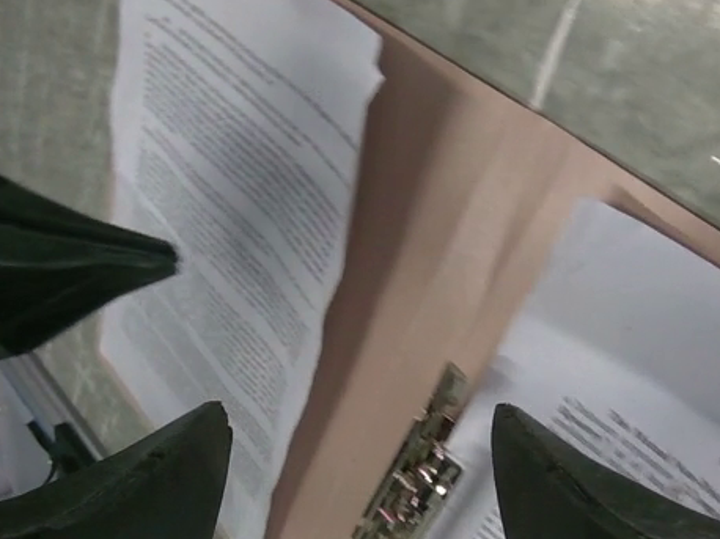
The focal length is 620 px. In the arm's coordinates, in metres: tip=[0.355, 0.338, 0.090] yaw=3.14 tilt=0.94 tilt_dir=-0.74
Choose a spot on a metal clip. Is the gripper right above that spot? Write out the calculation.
Metal clip: at (418, 484)
Spot straight below the gripper: (521, 353)
Error right in the picture: about -0.039 m
Error up in the picture: about -0.061 m
Picture right, in the arm's axes = (cos(yaw), sin(yaw)) = (cos(3.14), sin(3.14)) = (-1.000, 0.002)
Picture up, in the arm's axes = (-sin(yaw), cos(yaw)) = (-0.002, -1.000)
Move = error right * picture right + error up * picture up = -0.039 * (-1.000, 0.002) + (-0.061) * (-0.002, -1.000) = (0.039, 0.061) m
Goal = tip + move = (0.355, 0.338) + (0.039, 0.061) = (0.394, 0.399) m
Distance to move = sqrt(0.039^2 + 0.061^2) = 0.072 m
Lined up (within 0.02 m)? 0.072 >= 0.02, so no
